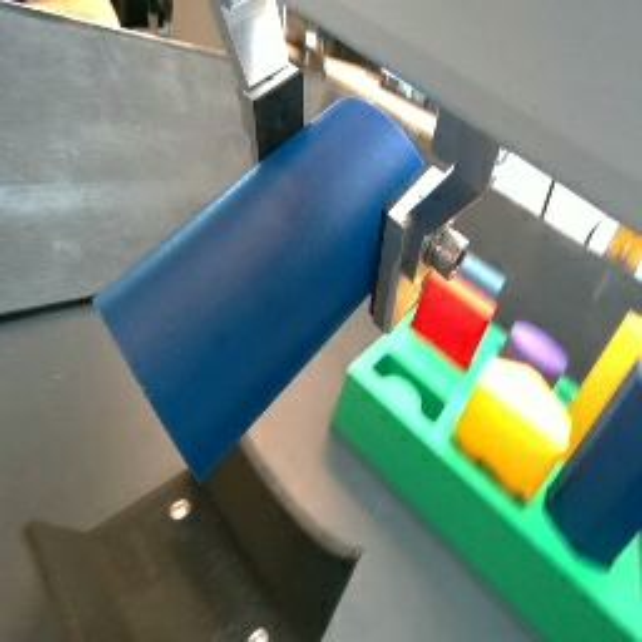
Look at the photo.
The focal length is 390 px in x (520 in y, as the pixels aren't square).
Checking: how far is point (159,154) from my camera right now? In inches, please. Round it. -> 17 inches
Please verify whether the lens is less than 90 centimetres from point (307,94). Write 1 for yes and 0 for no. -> 1
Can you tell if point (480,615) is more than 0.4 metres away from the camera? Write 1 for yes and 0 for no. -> 0
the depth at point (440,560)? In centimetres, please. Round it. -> 29 centimetres
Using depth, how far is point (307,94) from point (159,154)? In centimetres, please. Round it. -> 29 centimetres
